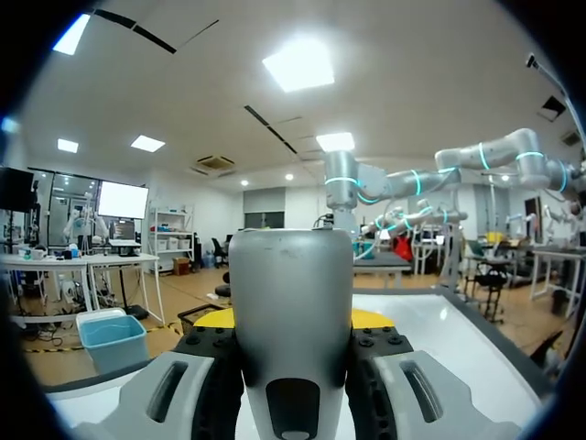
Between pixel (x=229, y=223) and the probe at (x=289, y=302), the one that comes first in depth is the probe at (x=289, y=302).
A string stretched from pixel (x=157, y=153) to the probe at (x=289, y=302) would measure 4.45 m.
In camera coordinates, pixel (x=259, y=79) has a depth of 1.63 m.
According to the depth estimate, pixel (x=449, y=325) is 0.32 m from the camera.
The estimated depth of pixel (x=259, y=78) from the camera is 1.61 m.
